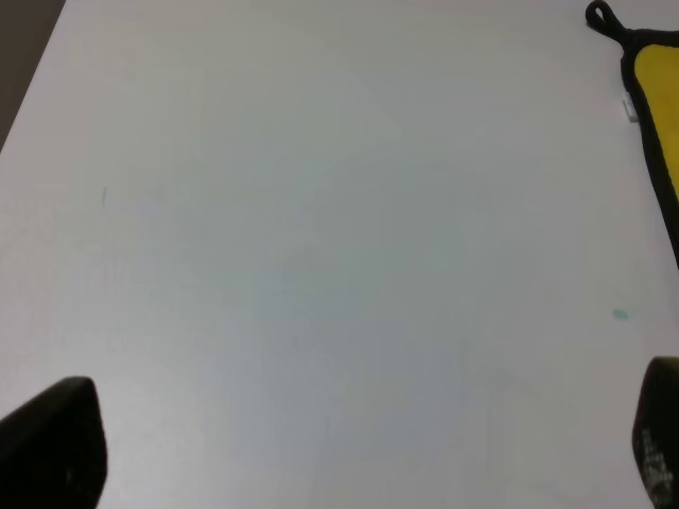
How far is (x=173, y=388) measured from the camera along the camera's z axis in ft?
1.22

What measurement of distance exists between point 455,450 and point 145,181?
27.1cm

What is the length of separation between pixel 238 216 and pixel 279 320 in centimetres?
8.4

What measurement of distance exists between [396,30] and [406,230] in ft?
0.66

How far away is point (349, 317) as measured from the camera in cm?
39.6

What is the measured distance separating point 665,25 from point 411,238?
0.31 meters

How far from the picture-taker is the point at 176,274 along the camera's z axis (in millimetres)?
411

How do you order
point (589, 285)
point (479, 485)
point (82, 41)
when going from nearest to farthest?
1. point (479, 485)
2. point (589, 285)
3. point (82, 41)

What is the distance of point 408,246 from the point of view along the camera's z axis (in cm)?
42.5

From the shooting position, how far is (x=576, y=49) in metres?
0.53

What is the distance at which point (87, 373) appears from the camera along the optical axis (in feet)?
1.23

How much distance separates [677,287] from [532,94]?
181mm

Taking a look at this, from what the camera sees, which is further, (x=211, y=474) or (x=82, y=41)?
(x=82, y=41)

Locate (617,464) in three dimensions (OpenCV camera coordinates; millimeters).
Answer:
(150, 115, 350)

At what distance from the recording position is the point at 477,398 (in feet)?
1.22

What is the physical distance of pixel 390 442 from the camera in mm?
355

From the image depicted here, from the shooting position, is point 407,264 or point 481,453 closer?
point 481,453

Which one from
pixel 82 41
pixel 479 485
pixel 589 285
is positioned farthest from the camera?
pixel 82 41

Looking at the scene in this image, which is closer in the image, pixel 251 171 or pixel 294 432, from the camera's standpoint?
pixel 294 432

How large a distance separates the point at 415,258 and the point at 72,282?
0.22 metres

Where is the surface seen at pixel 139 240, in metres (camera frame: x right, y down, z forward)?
(-0.131, -0.007, 0.425)

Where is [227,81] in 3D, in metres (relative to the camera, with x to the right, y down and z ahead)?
(-0.087, -0.132, 0.505)

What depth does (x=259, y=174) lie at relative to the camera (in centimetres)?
45.5
